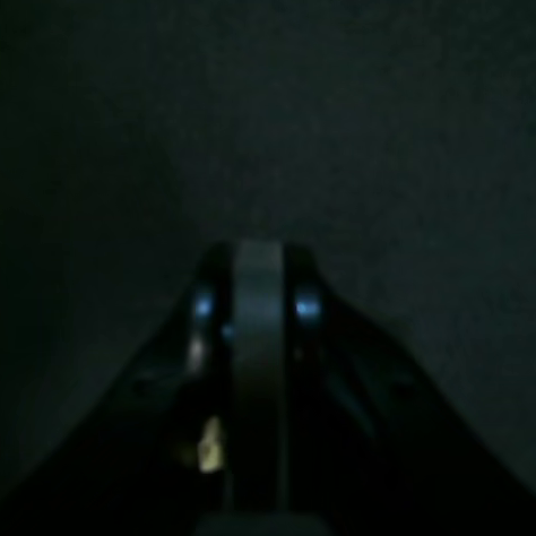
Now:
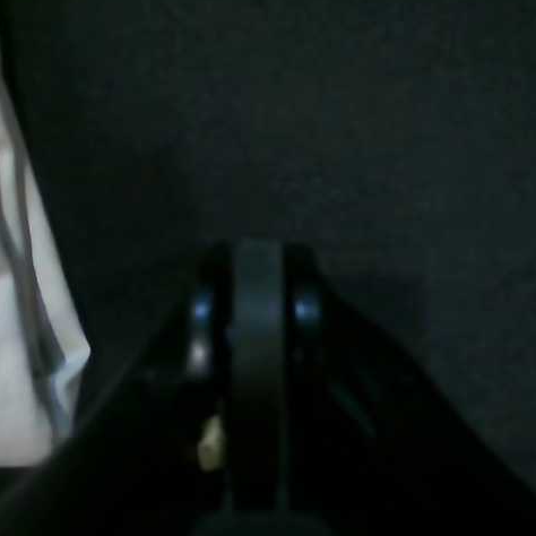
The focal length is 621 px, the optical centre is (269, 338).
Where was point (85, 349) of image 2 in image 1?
hidden
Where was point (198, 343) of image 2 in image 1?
on the gripper
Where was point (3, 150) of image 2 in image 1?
moved
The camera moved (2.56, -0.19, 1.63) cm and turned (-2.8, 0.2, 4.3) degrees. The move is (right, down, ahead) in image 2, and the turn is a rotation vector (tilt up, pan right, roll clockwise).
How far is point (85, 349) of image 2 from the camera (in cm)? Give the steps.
In image 1: hidden, so can't triangulate
Estimated depth: about 18.2 cm
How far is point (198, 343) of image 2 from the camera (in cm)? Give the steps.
In image 1: it moves with the camera, so can't triangulate
Estimated depth: about 8.9 cm
